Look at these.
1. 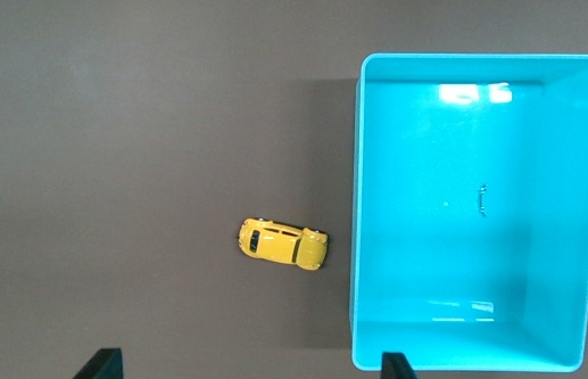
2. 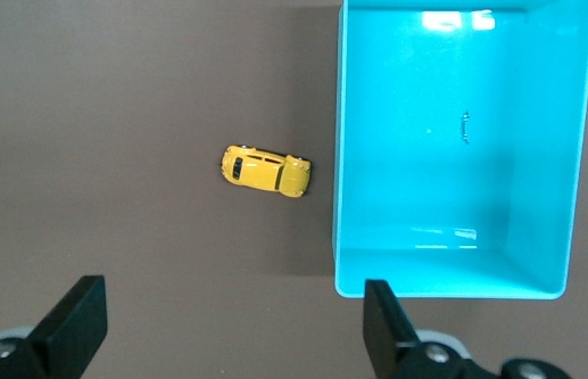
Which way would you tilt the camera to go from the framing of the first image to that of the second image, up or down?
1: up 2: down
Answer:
2
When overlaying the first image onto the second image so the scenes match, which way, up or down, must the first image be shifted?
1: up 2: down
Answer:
1
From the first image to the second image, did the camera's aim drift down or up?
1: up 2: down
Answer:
2
